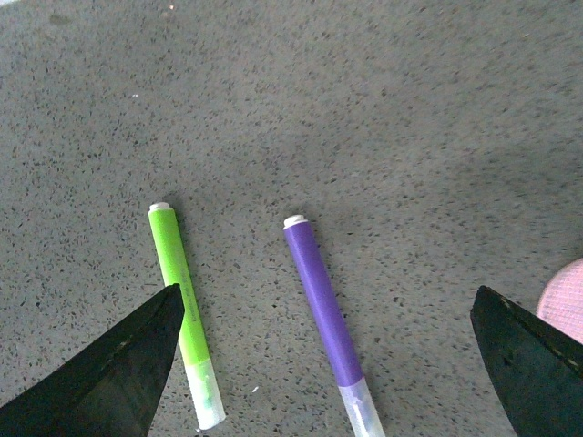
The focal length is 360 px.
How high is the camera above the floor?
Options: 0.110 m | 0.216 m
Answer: 0.216 m
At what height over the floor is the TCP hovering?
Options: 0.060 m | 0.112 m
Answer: 0.112 m
